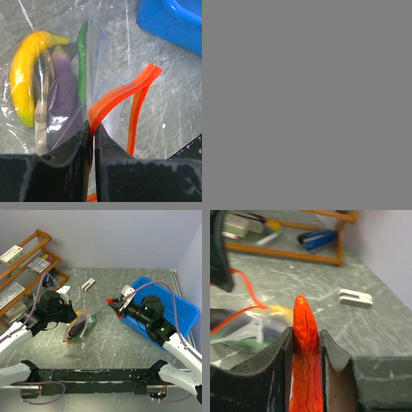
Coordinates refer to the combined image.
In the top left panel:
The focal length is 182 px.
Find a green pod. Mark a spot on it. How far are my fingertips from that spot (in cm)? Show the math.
Where the fingertips would meet: at (92, 123), depth ≈ 14.9 cm
Green pod: at (81, 63), depth ≈ 32.5 cm
Ahead = object depth - fingertip depth = 32.5 - 14.9 = 17.6 cm
Right of the fingertips ≈ -2.7 cm
Down from the fingertips ≈ -8.7 cm
Total distance = sqrt(ahead^2 + right^2 + down^2) = sqrt(17.6^2 + (-2.7)^2 + (-8.7)^2) = 19.8 cm
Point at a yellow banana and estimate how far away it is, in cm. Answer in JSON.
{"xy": [23, 80], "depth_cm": 26.2}
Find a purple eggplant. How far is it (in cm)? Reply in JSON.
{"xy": [63, 98], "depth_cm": 30.0}
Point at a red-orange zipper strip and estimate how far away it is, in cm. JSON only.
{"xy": [124, 90], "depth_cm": 12.8}
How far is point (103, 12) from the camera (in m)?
0.352
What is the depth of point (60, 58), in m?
0.304
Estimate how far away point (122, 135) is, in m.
0.364
